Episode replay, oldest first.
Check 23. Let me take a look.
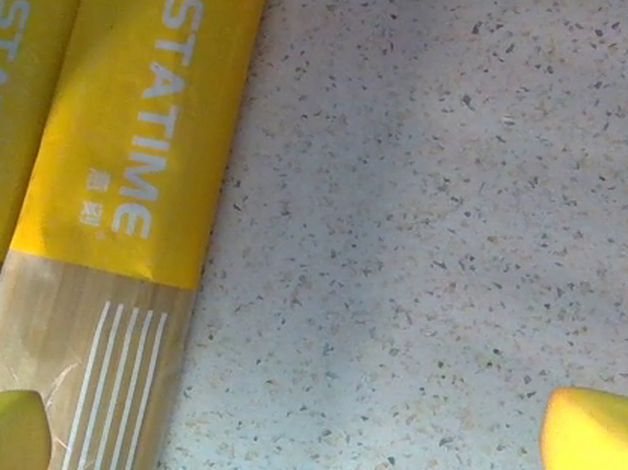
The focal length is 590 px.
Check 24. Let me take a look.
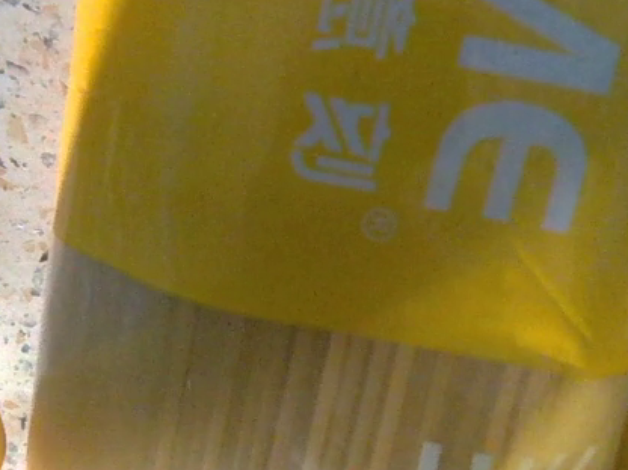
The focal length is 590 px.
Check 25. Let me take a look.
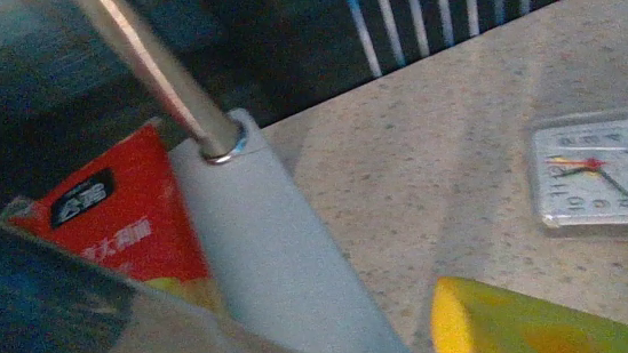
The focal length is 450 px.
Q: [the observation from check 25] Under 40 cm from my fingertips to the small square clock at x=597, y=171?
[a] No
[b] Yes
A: b
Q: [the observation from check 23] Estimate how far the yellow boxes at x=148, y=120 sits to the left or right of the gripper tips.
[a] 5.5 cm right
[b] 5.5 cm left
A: b
